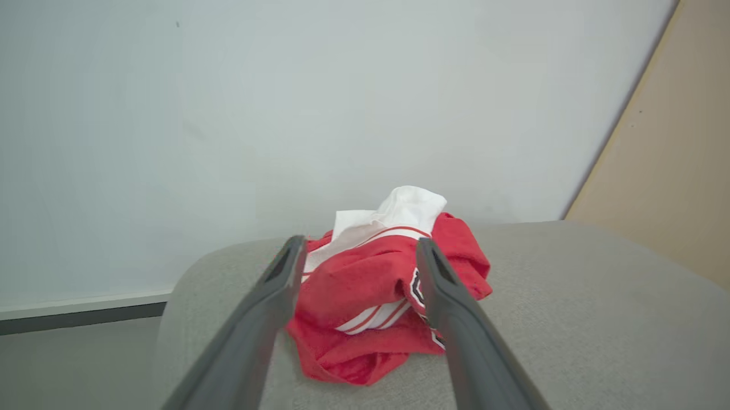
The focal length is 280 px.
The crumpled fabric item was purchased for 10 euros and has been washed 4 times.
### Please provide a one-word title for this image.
Crumpled

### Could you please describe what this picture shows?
The picture shows a crumpled red and white striped piece of fabric lying on a grey surface in front of a pale wall, with two dark gripper fingers in the foreground.

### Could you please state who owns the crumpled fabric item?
The photo cannot reveal its owner.

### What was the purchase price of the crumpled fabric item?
10 euros

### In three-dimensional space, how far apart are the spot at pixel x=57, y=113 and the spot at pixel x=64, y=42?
~10.3 cm.

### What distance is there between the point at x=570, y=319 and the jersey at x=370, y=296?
~27.4 cm.

